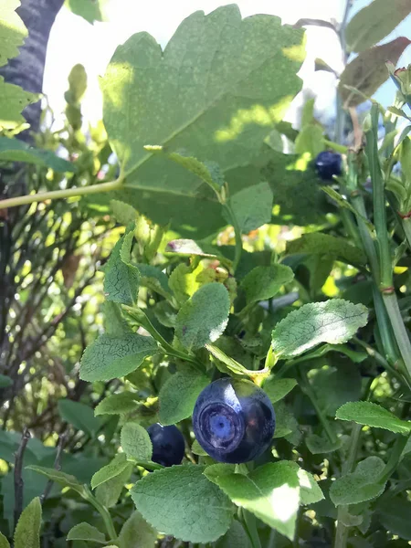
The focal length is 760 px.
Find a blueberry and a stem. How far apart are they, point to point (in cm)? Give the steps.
Blueberry: pixel (234, 420), depth: about 8.3 cm
Stem: pixel (378, 202), depth: about 10.3 cm
Offset in the image plane: about 3.3 cm
Depth offset = 10.3 - 8.3 = 2.0 cm
Straight-line distance = sqrt(offset in the image plane^2 + depth offset^2) = sqrt(3.3^2 + 2.0^2) = 3.9 cm
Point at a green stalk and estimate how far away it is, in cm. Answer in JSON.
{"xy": [315, 405], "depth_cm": 10.3}
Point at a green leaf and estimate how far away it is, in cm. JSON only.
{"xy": [198, 108], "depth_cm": 12.5}
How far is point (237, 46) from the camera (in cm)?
12.1
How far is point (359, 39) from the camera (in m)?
0.138
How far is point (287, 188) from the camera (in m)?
0.133
